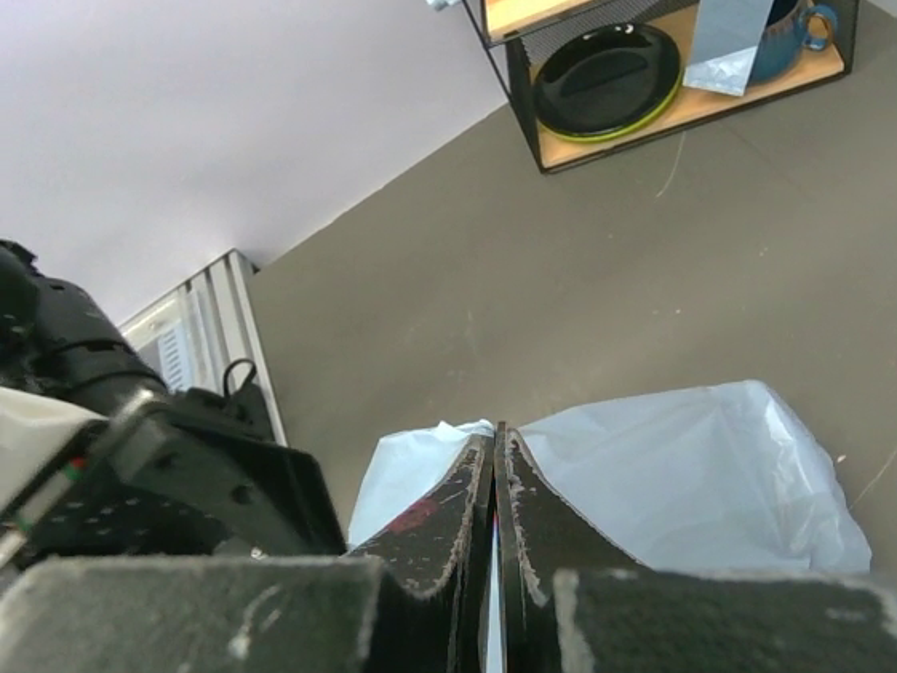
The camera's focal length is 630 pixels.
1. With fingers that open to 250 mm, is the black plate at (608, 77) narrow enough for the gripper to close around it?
yes
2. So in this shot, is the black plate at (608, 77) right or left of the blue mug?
left
